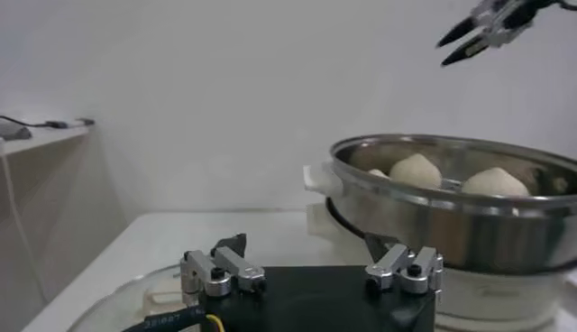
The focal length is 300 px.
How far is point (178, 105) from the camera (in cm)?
64.6
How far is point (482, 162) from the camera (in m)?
0.452
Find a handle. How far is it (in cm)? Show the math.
Position in the image: (323, 182)
Edges: (305, 183), (339, 177)
Span in pixels = √((339 - 305)² + (183 - 177)²) = 35 px
Actual span ≈ 4.0 cm
Distance from the camera = focal length · actual span / span in pixels = 300 · 4.0 / 35 = 34.3 cm
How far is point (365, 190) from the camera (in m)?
0.305
